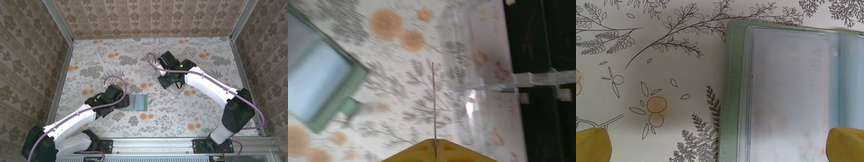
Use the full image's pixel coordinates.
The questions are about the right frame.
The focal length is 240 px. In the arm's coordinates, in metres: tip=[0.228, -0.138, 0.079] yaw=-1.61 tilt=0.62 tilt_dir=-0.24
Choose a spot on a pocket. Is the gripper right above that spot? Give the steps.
Pocket: pixel (788, 98)
Spot straight below the gripper: (713, 117)
Offset right in the picture ≈ 0.050 m
Offset up in the picture ≈ 0.012 m
Picture right, in the arm's axes = (cos(yaw), sin(yaw)) = (cos(-1.61), sin(-1.61)) = (-0.039, -0.999)
Picture up, in the arm's axes = (-sin(yaw), cos(yaw)) = (0.999, -0.039)
Move = offset right × picture right + offset up × picture up = 0.050 × (-0.039, -0.999) + 0.012 × (0.999, -0.039) = (0.010, -0.050) m
Goal = tip + move = (0.228, -0.138) + (0.010, -0.050) = (0.238, -0.188) m
Length of the move = √(0.010² + (-0.050)²) = 0.051 m
Lined up (within 0.02 m)? 0.051 ≥ 0.02, so no
